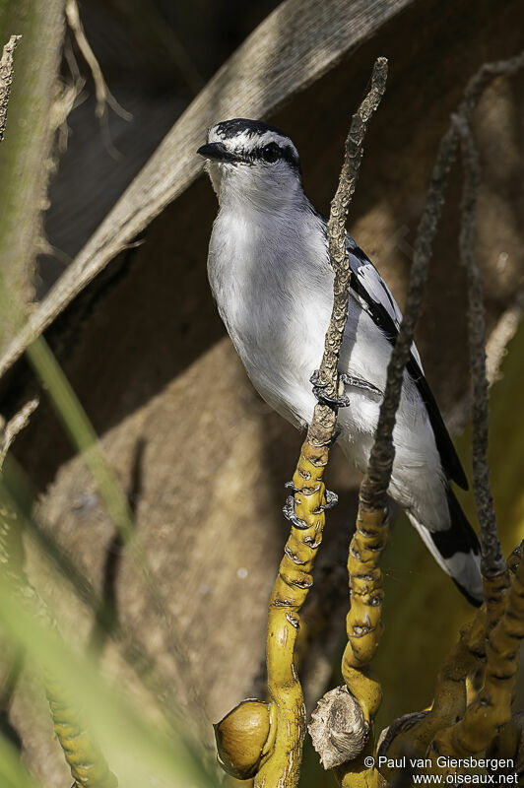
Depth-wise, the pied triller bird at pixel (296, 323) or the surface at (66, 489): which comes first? The pied triller bird at pixel (296, 323), I think.
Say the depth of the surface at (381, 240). Somewhere near 44.7 centimetres.
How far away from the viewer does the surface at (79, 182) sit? Estimated at 45.7 centimetres.
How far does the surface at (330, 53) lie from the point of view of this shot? Its depth is about 33.3 centimetres.
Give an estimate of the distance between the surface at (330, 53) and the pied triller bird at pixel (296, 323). Around 7.6 centimetres.
